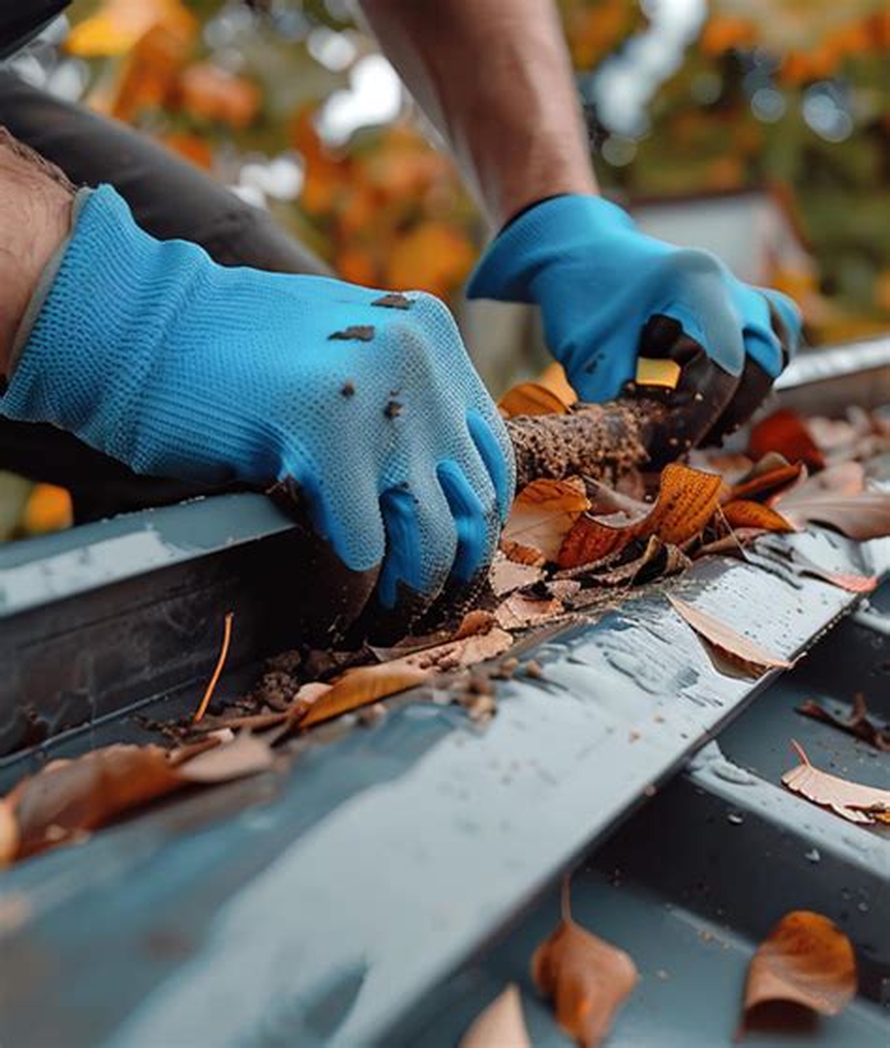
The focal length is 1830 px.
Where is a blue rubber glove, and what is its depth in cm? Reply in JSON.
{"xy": [641, 308], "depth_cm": 96.4}
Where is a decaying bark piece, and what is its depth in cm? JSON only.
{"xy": [584, 440], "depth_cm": 83.4}
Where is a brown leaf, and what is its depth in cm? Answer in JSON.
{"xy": [402, 675], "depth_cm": 60.4}
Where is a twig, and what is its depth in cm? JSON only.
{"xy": [216, 669], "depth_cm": 66.8}
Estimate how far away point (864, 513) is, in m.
0.83
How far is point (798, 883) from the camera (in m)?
0.62
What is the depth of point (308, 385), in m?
0.68
